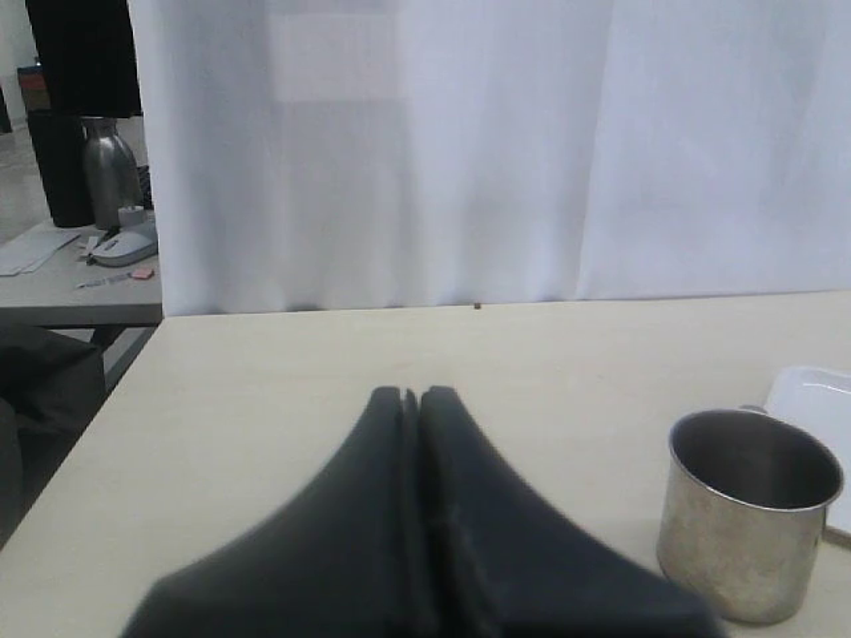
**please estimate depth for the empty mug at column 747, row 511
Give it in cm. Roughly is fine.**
About 32 centimetres.

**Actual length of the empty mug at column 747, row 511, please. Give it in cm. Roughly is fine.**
It's about 10 centimetres long.

